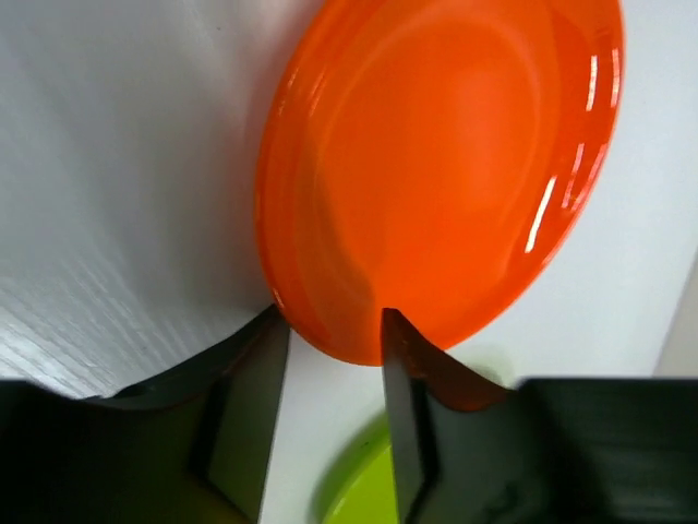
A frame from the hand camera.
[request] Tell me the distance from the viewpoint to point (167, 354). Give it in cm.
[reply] 13.3 centimeters.
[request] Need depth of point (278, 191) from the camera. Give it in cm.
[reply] 11.8 centimeters.
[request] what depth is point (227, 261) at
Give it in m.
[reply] 0.129 meters.
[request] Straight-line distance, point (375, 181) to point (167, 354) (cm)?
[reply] 8.5 centimeters.
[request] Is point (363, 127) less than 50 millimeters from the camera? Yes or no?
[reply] No.
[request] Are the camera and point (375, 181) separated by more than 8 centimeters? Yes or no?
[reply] Yes.
